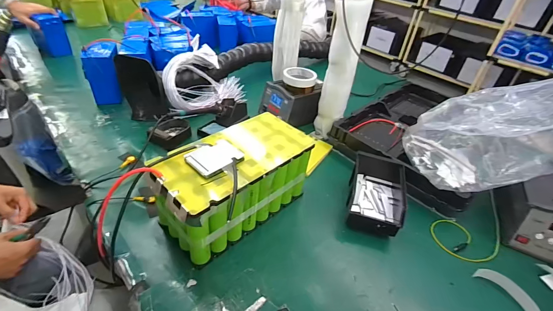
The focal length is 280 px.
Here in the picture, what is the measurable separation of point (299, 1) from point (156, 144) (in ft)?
1.679

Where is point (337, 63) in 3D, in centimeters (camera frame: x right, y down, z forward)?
(14.8, -22.0, 68.6)

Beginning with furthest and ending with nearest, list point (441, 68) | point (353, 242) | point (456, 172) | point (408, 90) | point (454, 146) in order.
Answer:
point (441, 68)
point (408, 90)
point (454, 146)
point (456, 172)
point (353, 242)

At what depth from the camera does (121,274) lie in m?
0.456

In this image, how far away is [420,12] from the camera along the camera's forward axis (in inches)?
94.77

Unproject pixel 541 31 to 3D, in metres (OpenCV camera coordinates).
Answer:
(1.743, -0.813, 1.873)

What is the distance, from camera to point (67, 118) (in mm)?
783

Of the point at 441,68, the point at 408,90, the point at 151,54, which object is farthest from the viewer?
the point at 441,68

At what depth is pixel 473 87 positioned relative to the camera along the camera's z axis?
2.028 m

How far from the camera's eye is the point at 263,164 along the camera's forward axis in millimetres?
473

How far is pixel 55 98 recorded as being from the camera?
0.876m

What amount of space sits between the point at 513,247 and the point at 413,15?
2457mm

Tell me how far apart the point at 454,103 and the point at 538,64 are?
61.84 inches

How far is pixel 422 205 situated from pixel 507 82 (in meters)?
2.083

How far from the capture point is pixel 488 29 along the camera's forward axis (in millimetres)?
2072

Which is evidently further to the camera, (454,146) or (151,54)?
(151,54)

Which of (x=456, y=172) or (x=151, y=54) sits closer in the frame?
(x=456, y=172)

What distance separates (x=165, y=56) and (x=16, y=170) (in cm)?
87.9

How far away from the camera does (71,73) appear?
1.007 metres

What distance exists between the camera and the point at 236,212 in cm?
47.7

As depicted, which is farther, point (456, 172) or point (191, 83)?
point (191, 83)

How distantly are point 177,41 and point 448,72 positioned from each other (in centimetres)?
239.0

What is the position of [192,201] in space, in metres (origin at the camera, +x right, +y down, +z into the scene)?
(-0.119, 0.065, 0.400)
